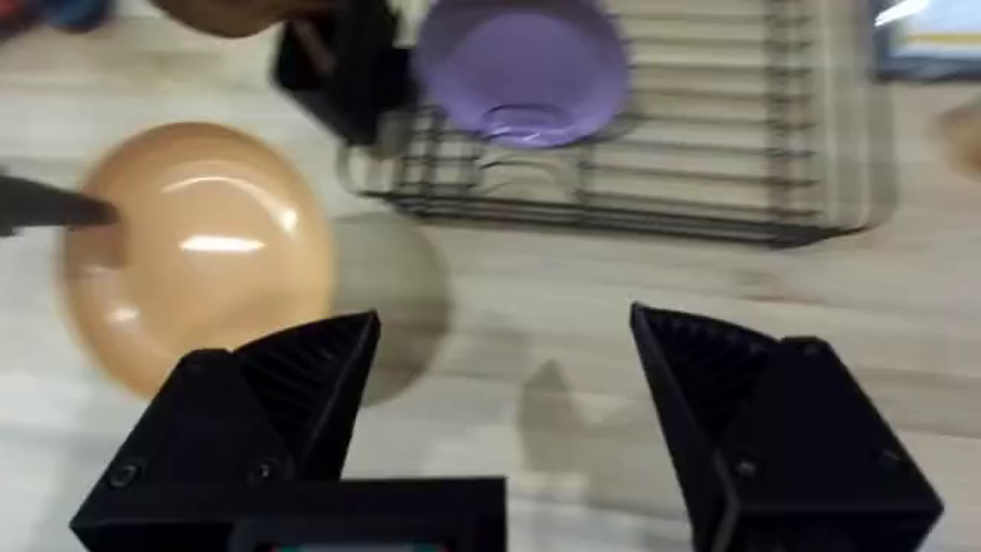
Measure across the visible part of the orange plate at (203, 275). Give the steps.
Actual size ≈ 16.8 cm
Edge pixels: (67, 300), (310, 190)
Apparent size = √((310 − 67)² + (300 − 190)²) = 267 px
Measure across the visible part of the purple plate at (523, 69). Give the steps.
Actual size ≈ 17.3 cm
Edge pixels: (419, 73), (627, 73)
Apparent size = 627 − 419 = 208 px
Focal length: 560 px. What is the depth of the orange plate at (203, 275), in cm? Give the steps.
Distance from the camera = focal length × actual size / apparent size = 560 × 16.8 / 267 = 35.2 cm
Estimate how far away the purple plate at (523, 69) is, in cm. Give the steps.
Distance from the camera = focal length × actual size / apparent size = 560 × 17.3 / 208 = 46.6 cm
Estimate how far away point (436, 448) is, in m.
0.476
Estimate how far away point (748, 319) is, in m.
0.465
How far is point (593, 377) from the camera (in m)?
0.471
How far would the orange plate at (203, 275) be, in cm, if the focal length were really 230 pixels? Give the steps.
Distance from the camera = focal length × actual size / apparent size = 230 × 16.8 / 267 = 14.5 cm
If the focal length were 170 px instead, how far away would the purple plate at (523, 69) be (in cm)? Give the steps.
Distance from the camera = focal length × actual size / apparent size = 170 × 17.3 / 208 = 14.1 cm
